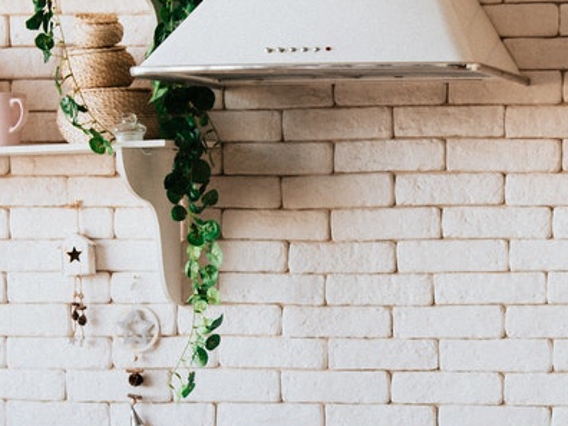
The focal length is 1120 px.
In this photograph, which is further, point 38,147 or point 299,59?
point 38,147

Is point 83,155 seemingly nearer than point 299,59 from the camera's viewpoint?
No

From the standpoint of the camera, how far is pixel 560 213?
2099 mm

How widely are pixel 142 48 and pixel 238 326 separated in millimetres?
590

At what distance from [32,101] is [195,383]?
664mm

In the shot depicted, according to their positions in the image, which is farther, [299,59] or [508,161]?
[508,161]

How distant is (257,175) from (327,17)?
0.54m

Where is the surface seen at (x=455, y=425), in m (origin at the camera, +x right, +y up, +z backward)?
(0.33, -0.42, -2.19)

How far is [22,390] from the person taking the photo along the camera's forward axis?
246 cm

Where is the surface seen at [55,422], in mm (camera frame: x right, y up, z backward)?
(-454, -425, -2441)

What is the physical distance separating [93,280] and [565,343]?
965 millimetres

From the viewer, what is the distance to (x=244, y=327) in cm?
231

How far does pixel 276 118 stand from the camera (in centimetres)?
226

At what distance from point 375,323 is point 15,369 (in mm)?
761

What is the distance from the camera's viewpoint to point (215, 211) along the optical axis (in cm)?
231

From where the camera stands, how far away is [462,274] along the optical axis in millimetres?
2167

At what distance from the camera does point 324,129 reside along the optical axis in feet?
7.32

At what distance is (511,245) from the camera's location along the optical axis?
213cm

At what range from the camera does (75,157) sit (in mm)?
2387

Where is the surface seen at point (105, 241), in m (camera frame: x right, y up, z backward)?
(-0.35, -0.06, -2.38)

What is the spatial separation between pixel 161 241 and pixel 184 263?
0.12 meters
